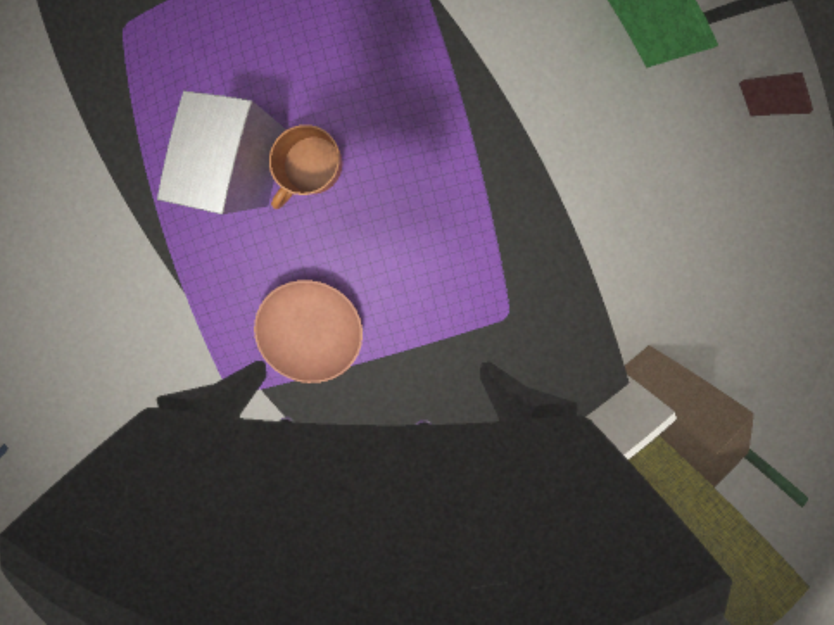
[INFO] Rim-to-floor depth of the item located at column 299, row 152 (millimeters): 74
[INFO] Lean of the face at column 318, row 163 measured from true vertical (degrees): 90
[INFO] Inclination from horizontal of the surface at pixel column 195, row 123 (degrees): 0
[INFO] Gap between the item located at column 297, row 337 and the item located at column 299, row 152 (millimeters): 89
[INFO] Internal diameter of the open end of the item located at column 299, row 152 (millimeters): 71
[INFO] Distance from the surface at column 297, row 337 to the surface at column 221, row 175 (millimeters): 265
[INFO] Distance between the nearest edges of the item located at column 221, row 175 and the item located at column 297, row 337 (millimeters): 96
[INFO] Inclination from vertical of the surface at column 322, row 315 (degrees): 89
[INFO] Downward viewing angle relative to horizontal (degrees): 69
